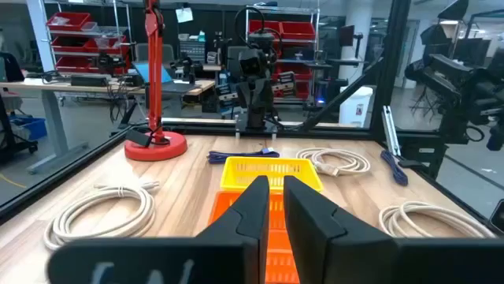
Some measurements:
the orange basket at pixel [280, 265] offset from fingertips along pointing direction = 5.4 in
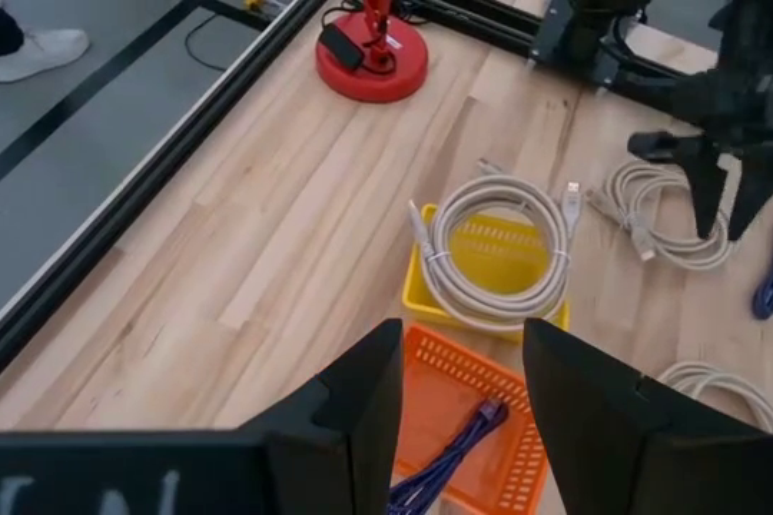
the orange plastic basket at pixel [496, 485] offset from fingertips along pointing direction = 8.4 in
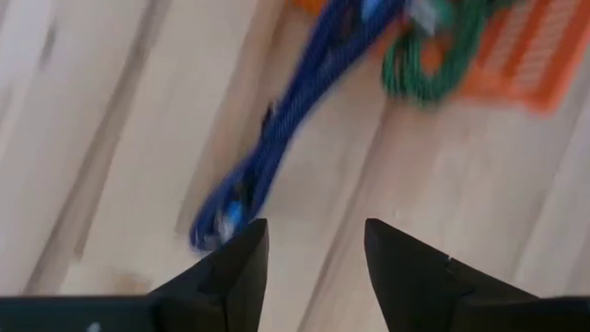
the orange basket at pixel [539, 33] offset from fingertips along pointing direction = 3.6 in
